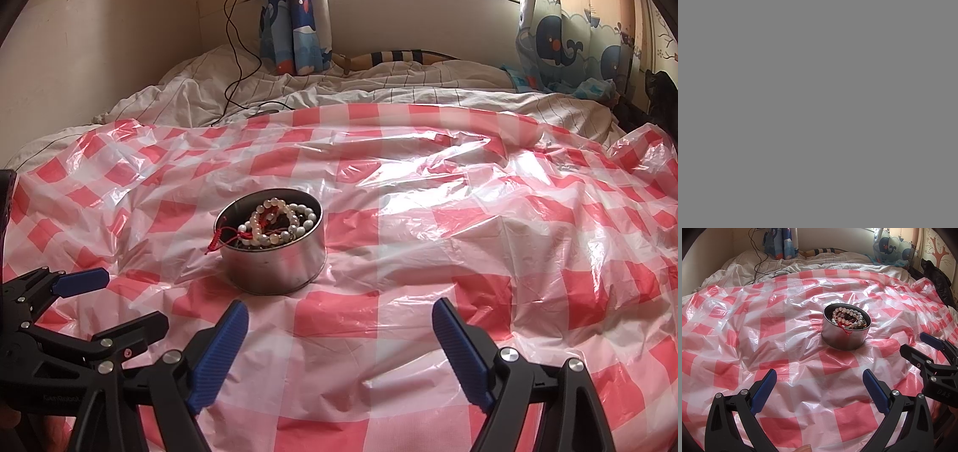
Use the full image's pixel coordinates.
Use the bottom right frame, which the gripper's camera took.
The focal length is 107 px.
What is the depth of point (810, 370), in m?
0.16
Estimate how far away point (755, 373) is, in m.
0.15
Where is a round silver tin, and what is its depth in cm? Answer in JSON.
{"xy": [844, 338], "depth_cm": 17.9}
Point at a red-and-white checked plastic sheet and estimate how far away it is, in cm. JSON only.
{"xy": [768, 324], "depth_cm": 21.1}
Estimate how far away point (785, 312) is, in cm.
23.4
